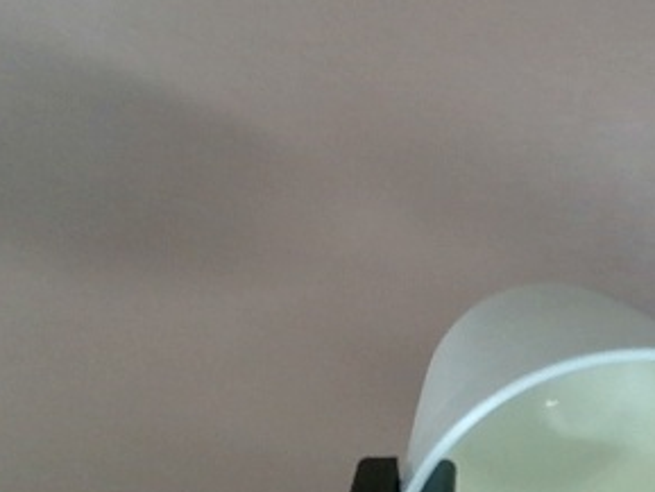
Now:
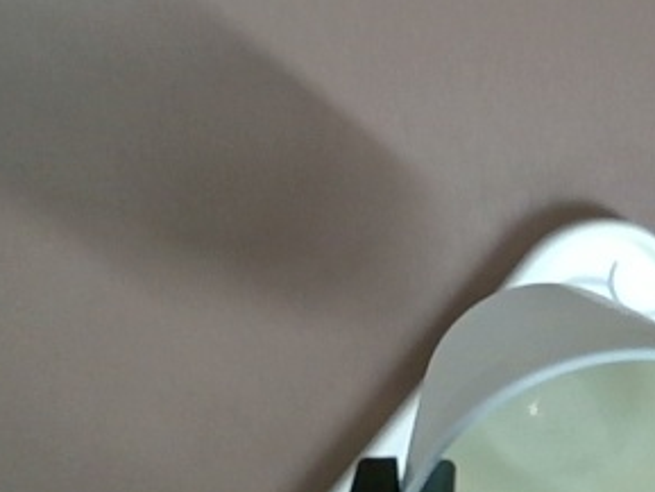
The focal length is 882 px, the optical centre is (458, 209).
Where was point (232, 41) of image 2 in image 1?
[571, 183]
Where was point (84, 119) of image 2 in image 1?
[490, 265]
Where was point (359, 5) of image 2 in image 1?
[649, 130]
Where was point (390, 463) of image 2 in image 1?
on the gripper
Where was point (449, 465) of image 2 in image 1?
on the gripper
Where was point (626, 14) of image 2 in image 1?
out of view
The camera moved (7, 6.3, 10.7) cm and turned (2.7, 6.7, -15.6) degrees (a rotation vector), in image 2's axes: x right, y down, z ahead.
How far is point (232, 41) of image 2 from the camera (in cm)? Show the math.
Match in image 1: (571, 183)
Lens distortion: small
Corrected for the turn = (571, 183) rotated by (-2.7, -6.7, 15.6) degrees = (466, 241)
Disparity in x = 466 - 232 = 234 px
Pixels from centre = 466 - 458 = 8 px
Depth = (focal length · move right - pixels from centre · move ahead) / disparity = (882 · 7 - 8 · 10.7) / 234 = (6174 - 85.6) / 234 = 6088.4 / 234 = 26.0 cm
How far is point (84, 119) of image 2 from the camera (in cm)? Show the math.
Match in image 1: (490, 265)
Lens distortion: small
Corrected for the turn = (490, 265) rotated by (-2.7, -6.7, 15.6) degrees = (366, 299)
Disparity in x = 366 - 84 = 282 px
Pixels from centre = 366 - 458 = -92 px
Depth = (focal length · move right - pixels from centre · move ahead) / disparity = (882 · 7 - (-92) · 10.7) / 282 = (6174 - (-984.4)) / 282 = 7158.4 / 282 = 25.4 cm
